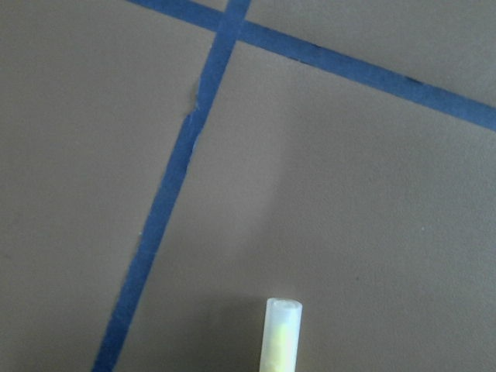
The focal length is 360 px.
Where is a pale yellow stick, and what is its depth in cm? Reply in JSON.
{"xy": [282, 334], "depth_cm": 15.8}
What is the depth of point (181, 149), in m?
0.17
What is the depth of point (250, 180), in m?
0.17
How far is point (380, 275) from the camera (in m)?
0.17
